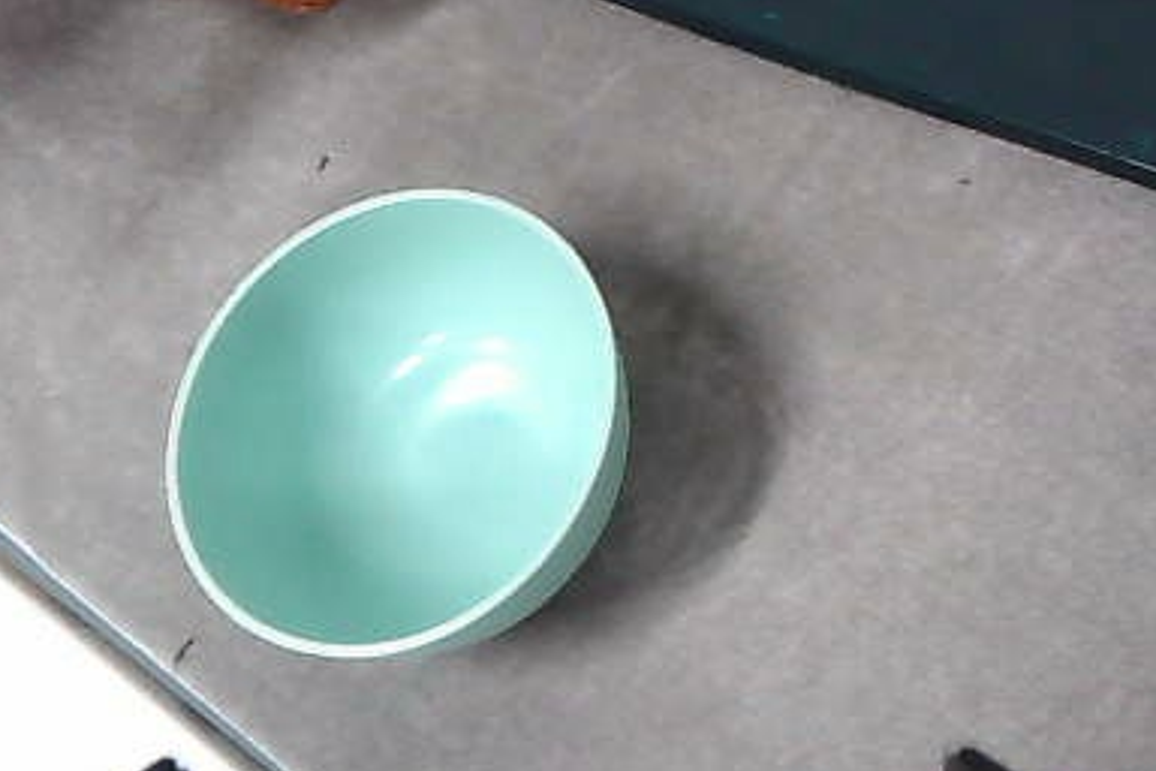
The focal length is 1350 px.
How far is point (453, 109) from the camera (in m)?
0.421
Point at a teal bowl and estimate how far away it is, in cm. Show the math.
Location: (398, 444)
Edge pixels: (397, 194), (397, 652)
Apparent span = 652 - 194 = 458 px
Actual span ≈ 11.7 cm
Depth = focal length * actual span / apparent span = 1350 * 11.7 / 458 = 34.5 cm
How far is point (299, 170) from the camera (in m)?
0.435
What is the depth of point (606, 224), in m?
0.386
